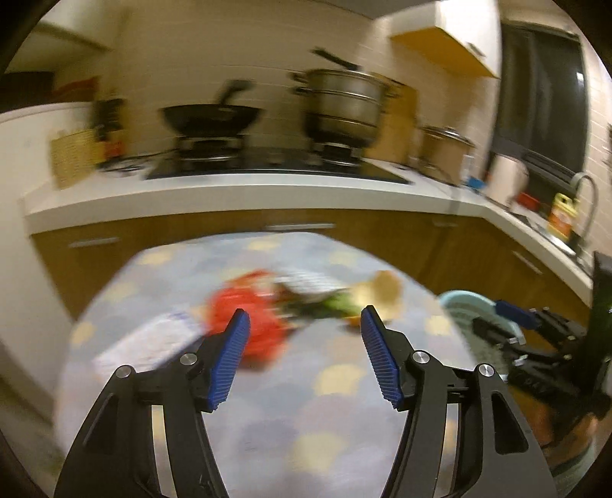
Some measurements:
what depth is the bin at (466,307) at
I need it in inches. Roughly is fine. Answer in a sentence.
The bin at (466,307) sits 20 inches from the camera.
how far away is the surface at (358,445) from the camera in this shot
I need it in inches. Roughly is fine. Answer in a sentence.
The camera is separated from the surface at (358,445) by 7 inches.
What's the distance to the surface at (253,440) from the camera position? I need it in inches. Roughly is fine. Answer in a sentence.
The surface at (253,440) appears at a camera distance of 7 inches.
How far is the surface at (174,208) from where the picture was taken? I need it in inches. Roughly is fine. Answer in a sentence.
The z-distance from the camera to the surface at (174,208) is 16 inches.
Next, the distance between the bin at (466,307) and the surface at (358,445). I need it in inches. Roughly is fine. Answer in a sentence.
In the real scene, the bin at (466,307) and the surface at (358,445) are separated by 20 inches, point to point.
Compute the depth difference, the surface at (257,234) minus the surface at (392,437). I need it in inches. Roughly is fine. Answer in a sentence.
Relative to the surface at (392,437), the surface at (257,234) is further back by 11 inches.
